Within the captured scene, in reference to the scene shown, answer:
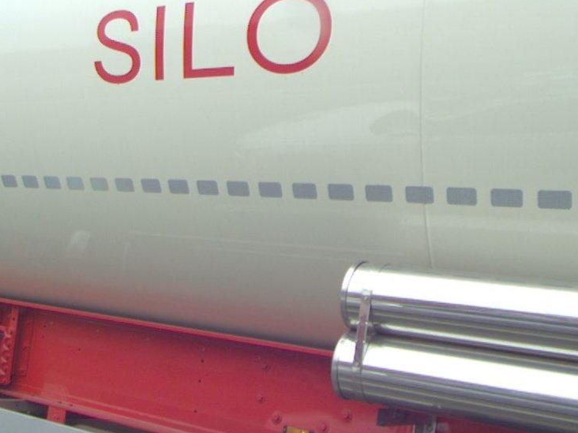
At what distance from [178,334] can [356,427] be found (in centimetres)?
87

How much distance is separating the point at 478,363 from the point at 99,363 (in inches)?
59.9

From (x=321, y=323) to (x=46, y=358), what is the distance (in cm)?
146

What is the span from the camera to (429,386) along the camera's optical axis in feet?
8.45

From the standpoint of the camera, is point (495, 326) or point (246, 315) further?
point (246, 315)

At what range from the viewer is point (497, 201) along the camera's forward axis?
7.09 ft

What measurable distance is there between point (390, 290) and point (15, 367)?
1957 mm

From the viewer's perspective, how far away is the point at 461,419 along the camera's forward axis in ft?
8.17

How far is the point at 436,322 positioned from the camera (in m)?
2.51

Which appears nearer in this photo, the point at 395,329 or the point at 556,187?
the point at 556,187

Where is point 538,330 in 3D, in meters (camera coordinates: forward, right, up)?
(2.30, 0.74, -0.33)

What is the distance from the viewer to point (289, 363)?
288 centimetres

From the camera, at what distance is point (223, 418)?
2.99 meters

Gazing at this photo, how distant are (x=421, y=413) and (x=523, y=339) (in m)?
0.43

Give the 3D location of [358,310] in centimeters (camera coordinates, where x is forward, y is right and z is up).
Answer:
(266, 24, -31)

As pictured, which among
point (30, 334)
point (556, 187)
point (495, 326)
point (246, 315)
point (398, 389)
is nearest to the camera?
point (556, 187)

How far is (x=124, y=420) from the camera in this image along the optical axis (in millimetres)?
3126

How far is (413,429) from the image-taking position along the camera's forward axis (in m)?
2.59

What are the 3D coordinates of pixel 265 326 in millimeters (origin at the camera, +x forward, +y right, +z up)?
(3010, -90, -411)

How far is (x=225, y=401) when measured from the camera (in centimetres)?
300

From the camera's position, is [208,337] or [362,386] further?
[208,337]

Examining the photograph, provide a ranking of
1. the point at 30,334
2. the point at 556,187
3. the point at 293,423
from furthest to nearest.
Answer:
the point at 30,334
the point at 293,423
the point at 556,187

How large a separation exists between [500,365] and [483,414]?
0.53ft
